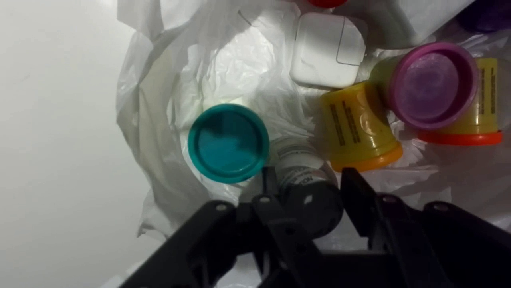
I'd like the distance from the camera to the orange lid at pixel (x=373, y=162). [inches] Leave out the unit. 7.5
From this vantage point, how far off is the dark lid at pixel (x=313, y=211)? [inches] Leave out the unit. 6.1
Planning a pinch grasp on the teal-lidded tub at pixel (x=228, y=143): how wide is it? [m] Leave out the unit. 0.051
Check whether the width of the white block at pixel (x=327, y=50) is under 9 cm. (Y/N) Y
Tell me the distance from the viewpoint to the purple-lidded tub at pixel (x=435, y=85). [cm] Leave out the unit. 17.7
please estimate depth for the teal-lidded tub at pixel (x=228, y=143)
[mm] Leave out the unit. 185
